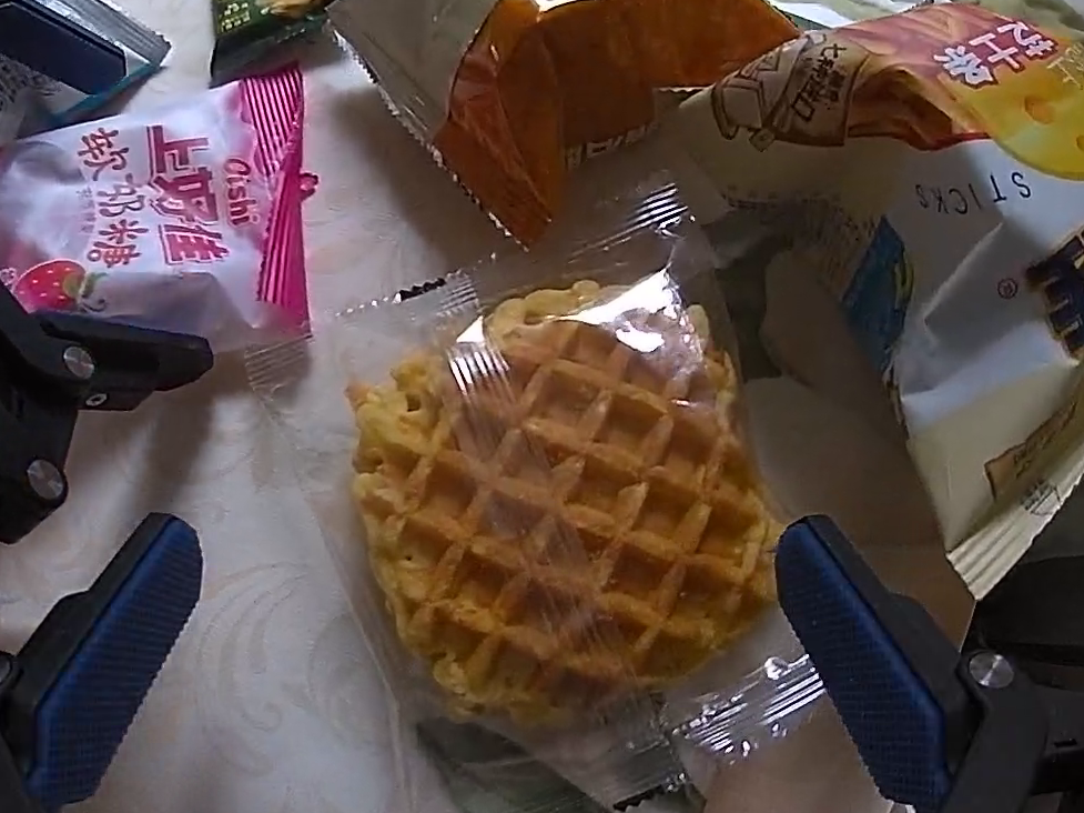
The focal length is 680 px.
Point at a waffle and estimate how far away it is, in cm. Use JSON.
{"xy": [573, 534], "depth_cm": 12.1}
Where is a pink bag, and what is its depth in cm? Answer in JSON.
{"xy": [165, 214], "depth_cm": 16.9}
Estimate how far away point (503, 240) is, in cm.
17.4
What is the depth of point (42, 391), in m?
0.105
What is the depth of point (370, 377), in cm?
16.1
